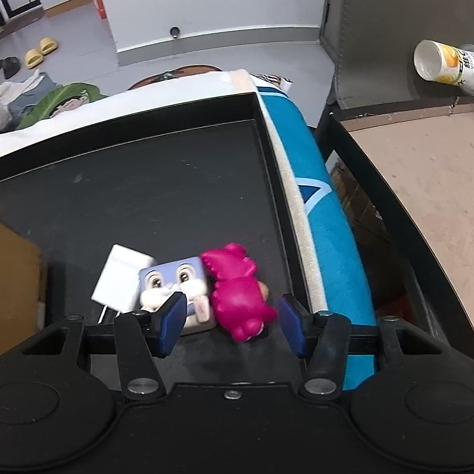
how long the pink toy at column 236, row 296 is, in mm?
Approx. 64 mm
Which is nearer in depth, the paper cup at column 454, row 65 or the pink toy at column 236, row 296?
The pink toy
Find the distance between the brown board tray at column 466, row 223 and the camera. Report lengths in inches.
Approx. 10.1 in
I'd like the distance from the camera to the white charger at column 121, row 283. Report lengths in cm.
Approx. 21.2 cm
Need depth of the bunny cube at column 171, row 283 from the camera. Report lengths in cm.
Approx. 18.7 cm
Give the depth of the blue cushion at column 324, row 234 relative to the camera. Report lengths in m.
Approx. 0.235 m
